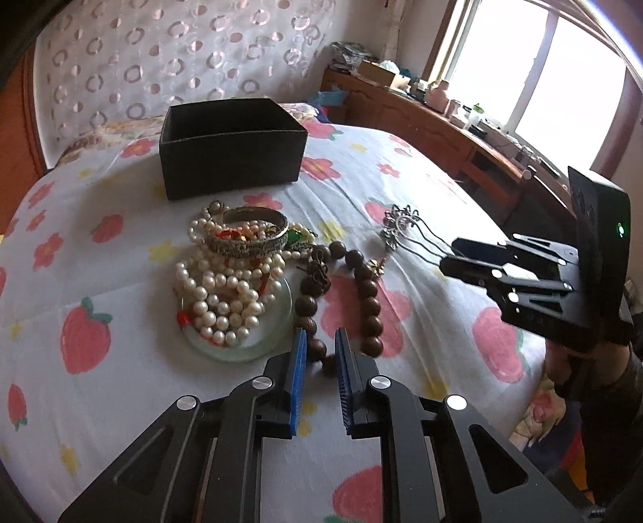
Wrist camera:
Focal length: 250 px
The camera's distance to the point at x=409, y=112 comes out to 47.6 in.
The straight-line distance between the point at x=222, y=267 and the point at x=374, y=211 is 6.2 in.
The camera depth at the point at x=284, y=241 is 6.3 in.
